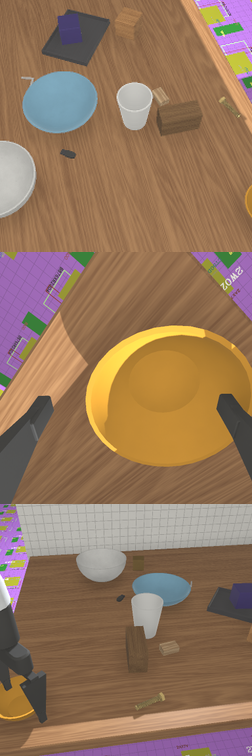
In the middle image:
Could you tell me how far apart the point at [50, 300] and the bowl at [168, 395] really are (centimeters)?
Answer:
89.0cm
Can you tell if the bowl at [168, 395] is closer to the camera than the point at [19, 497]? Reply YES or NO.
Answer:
YES
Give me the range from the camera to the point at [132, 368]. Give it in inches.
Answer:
5.6in
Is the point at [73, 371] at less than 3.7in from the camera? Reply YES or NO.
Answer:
NO
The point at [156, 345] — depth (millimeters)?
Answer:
129mm
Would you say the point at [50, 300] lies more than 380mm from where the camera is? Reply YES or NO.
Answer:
YES
